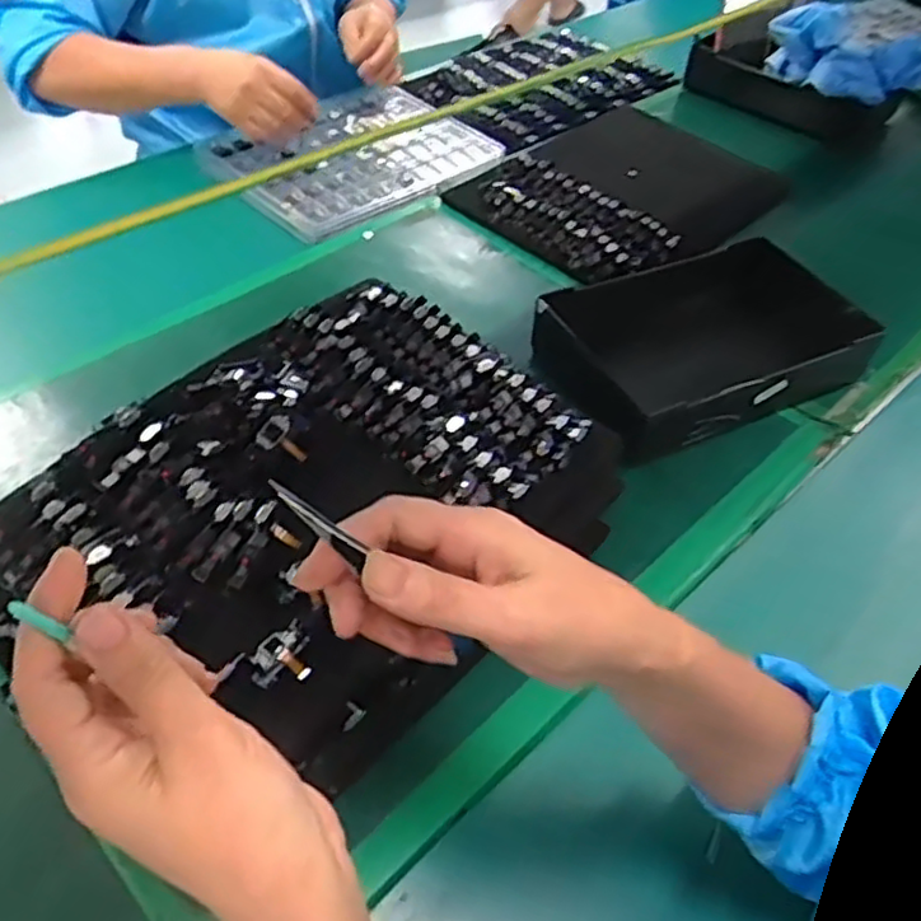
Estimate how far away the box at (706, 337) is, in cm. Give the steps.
Endpoints: (553, 386), (856, 306)
True size ≈ 25.5 cm
Size in pixels = √((856 - 553)² + (386 - 306)²) = 313 px
Focal length ≈ 820 px
Depth = focal length × true size / size in pixels = 820 × 25.5 / 313 = 66.8 cm
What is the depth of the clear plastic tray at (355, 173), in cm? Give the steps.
Endpoints: (196, 159), (505, 149)
True size ≈ 36.2 cm
Size in pixels = √((505 - 196)² + (159 - 149)²) = 309 px
Depth = focal length × true size / size in pixels = 820 × 36.2 / 309 = 96.1 cm
